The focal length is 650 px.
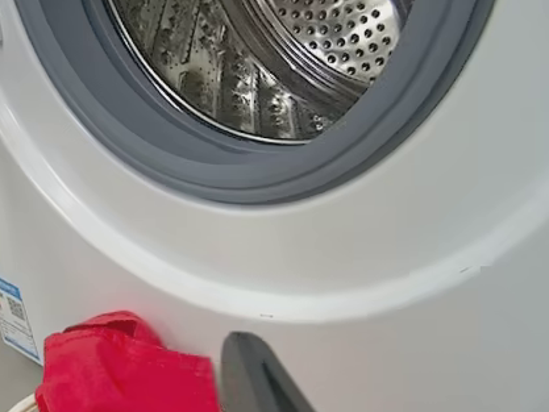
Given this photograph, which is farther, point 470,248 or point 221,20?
point 221,20

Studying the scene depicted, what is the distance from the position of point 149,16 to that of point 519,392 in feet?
1.28

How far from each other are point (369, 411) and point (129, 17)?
350 mm

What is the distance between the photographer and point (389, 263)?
1.297 ft

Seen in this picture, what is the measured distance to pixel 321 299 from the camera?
0.43 meters

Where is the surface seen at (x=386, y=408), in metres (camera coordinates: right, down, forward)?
(0.065, 0.123, 0.423)

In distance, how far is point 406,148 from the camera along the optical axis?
36.5 centimetres

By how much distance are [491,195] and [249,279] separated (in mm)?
170

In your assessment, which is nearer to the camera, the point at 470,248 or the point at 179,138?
the point at 470,248

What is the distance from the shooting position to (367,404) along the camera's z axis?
0.43 meters

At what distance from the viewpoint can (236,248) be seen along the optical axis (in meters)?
0.46

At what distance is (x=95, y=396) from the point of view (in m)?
0.46

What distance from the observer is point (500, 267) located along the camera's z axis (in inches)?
13.63

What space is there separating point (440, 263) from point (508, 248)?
4.0 centimetres

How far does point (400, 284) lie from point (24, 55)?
322 millimetres

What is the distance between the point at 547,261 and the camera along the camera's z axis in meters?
0.33

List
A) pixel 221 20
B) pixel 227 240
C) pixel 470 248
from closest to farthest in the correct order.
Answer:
1. pixel 470 248
2. pixel 227 240
3. pixel 221 20

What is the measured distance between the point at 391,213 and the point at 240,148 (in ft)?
0.36

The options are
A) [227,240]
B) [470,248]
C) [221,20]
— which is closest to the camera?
[470,248]

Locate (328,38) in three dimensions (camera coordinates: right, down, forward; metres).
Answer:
(0.049, -0.165, 0.696)

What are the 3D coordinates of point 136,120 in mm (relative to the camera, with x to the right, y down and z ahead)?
(-100, -65, 479)

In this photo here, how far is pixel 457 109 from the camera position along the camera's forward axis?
1.128ft
